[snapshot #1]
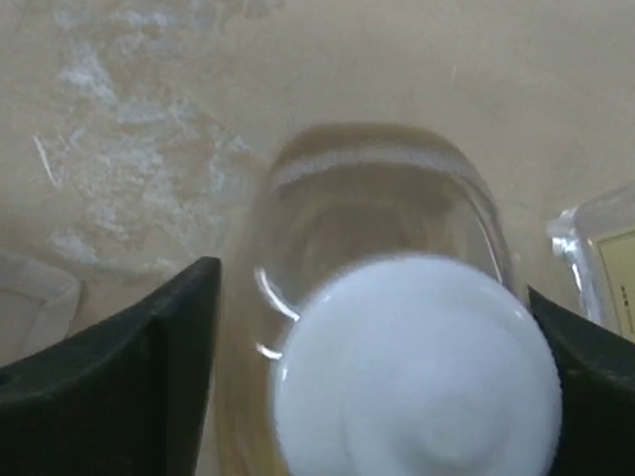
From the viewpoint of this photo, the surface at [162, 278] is 9.4 in away.
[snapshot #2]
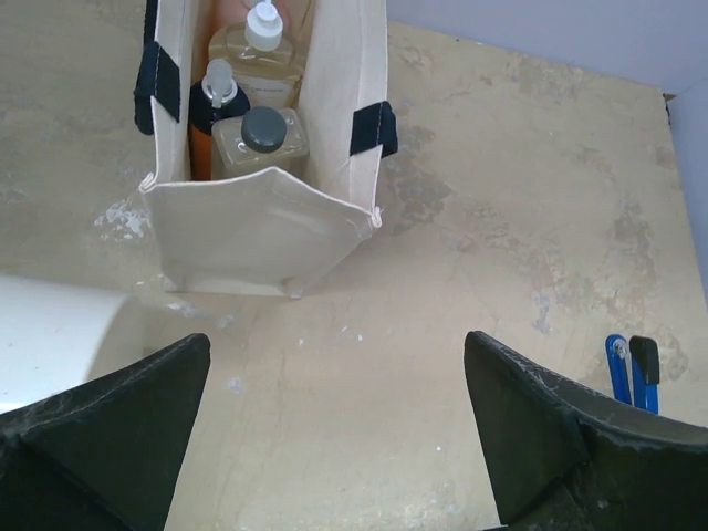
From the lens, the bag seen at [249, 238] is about 12.9 in away.
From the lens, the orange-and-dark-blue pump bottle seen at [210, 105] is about 13.9 in away.
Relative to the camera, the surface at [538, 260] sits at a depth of 24.7 in.
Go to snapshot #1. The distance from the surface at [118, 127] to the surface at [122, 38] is 1.5 in.
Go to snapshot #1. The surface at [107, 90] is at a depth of 9.8 in.
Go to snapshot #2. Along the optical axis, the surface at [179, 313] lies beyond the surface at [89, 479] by 14.7 in.
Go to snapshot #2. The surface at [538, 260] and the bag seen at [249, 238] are 18.0 in apart.
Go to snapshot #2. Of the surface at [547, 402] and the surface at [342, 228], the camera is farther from the surface at [342, 228].
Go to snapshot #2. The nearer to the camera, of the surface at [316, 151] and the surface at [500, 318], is the surface at [316, 151].
